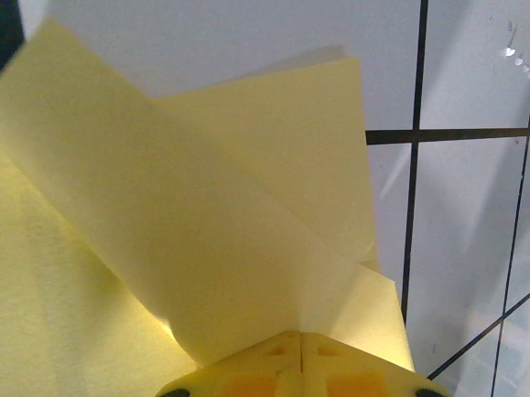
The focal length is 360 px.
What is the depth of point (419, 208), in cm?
12.3
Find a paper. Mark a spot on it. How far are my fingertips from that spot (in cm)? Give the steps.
Where the fingertips would meet: at (296, 350), depth ~ 9.4 cm
Paper: at (221, 260), depth ~ 7.4 cm
Forward = object depth - fingertip depth = 7.4 - 9.4 = -2.0 cm
Right of the fingertips ~ -1.6 cm
Down from the fingertips ~ -2.6 cm
Distance = sqrt(forward**2 + right**2 + down**2) = sqrt((-2.0)**2 + (-1.6)**2 + (-2.6)**2) = 3.6 cm
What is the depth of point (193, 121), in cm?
6.7
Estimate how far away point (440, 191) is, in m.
0.130
